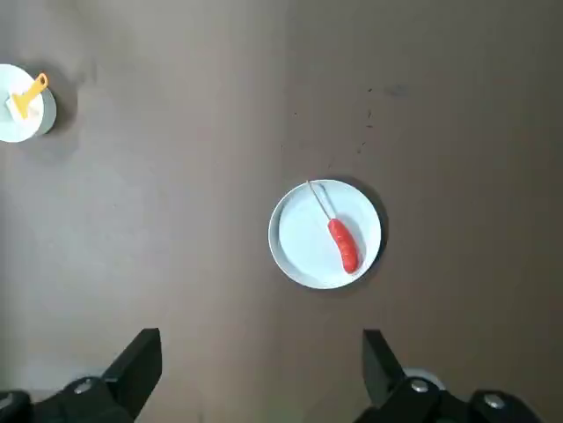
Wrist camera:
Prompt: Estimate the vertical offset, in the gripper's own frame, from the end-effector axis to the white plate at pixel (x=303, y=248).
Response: Down: 5.5 cm

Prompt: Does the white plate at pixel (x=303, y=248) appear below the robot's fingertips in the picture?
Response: No

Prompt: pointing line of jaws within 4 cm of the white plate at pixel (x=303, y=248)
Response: No

